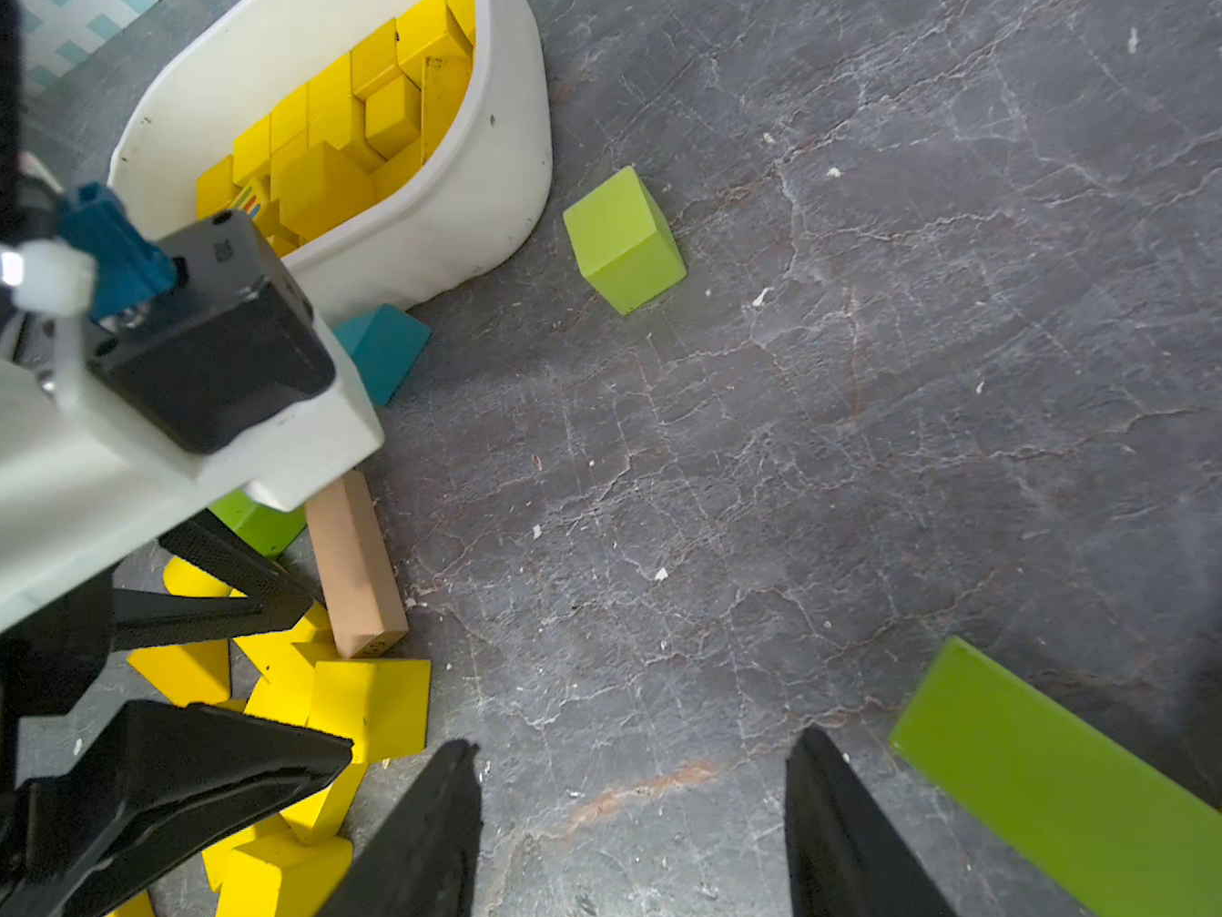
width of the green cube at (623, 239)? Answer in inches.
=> 1.3 inches
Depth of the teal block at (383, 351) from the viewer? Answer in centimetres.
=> That's 26.7 centimetres.
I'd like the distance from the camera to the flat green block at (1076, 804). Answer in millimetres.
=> 124 millimetres or so.
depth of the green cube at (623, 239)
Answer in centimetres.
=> About 20.8 centimetres.
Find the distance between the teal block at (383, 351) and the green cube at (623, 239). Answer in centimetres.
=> I'd say 12.3 centimetres.
